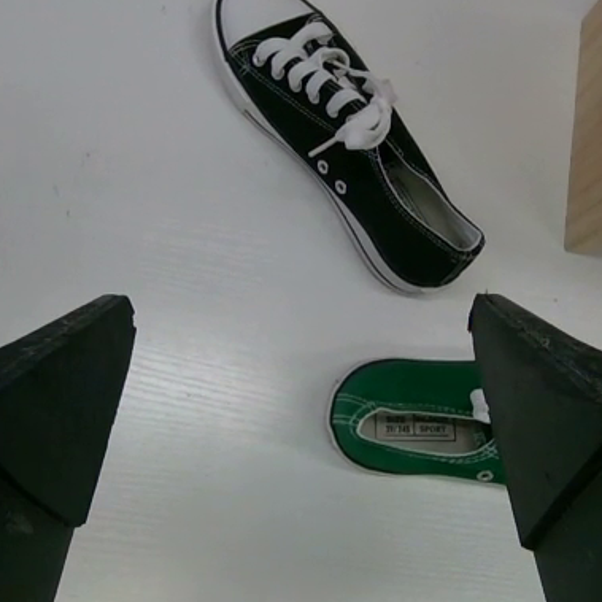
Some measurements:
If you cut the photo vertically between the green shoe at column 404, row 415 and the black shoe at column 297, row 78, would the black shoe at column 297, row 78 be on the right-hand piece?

no

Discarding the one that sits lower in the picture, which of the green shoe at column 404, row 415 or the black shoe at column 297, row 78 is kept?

the black shoe

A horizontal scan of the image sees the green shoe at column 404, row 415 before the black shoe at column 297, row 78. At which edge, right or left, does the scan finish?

left

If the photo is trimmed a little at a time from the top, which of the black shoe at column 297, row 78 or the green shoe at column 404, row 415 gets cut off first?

the black shoe

